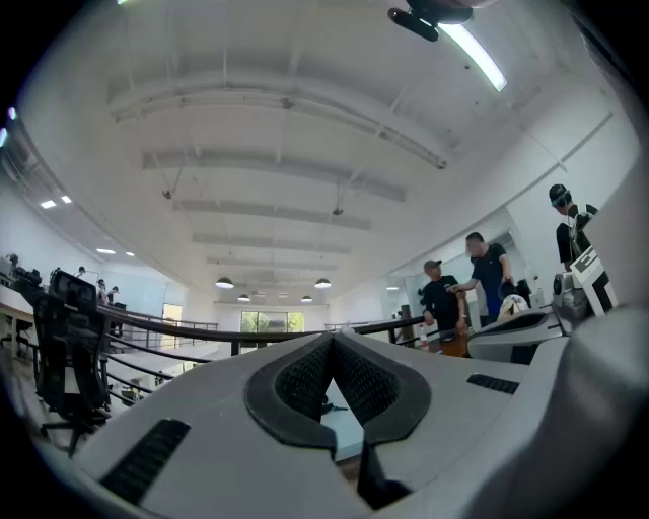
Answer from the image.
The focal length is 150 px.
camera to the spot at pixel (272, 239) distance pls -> 174.9 in
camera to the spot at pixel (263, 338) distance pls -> 39.9 in
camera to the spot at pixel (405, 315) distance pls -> 124.0 in
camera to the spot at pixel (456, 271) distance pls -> 130.3 in
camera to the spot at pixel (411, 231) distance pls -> 124.0 in
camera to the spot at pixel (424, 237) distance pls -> 111.1 in
